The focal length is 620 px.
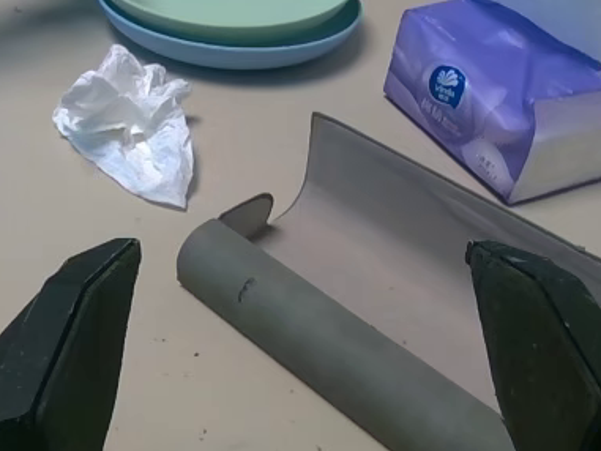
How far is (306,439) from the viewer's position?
0.689 ft

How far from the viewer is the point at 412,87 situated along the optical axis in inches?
14.29

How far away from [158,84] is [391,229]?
5.91 inches

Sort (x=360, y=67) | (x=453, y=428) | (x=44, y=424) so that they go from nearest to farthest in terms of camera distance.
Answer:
1. (x=44, y=424)
2. (x=453, y=428)
3. (x=360, y=67)

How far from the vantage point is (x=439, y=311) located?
26.0 cm

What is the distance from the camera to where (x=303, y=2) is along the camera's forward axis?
448 millimetres

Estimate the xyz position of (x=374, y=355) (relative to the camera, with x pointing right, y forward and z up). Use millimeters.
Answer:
(24, 211, -43)

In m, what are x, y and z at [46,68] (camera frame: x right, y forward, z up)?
(-0.153, 0.358, 0.095)

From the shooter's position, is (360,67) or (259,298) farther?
(360,67)

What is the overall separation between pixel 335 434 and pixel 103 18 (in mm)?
338

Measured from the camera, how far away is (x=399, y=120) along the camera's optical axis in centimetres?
37.7

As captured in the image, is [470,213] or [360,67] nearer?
[470,213]

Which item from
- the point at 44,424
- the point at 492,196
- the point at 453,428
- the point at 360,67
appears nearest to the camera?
the point at 44,424

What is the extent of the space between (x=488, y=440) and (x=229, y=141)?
20.2 cm

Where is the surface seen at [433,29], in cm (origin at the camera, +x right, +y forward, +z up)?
(7.3, 35.0, 10.9)

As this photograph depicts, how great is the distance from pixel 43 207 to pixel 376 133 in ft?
0.622

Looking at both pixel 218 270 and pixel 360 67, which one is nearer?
pixel 218 270

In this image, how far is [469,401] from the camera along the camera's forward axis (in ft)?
0.664

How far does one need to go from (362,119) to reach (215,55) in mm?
96

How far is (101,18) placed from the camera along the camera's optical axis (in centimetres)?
42.3

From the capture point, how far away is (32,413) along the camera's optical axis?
74mm

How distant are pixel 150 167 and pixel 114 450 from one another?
142 millimetres

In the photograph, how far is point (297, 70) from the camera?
406 mm
